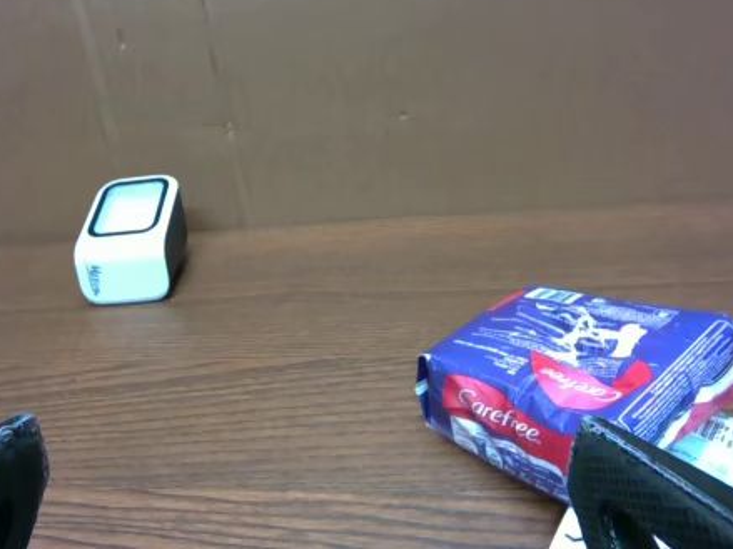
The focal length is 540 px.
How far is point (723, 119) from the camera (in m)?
0.547
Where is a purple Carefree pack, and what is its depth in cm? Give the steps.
Position in the image: (566, 356)
Edge pixels: (459, 443), (695, 310)
Span in pixels = sqrt((695 - 459)^2 + (443 - 310)^2) = 271 px
Physical span: about 14.2 cm
Depth = focal length * physical span / span in pixels = 540 * 14.2 / 271 = 28.3 cm
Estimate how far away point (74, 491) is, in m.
0.326
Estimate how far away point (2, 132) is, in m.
0.659
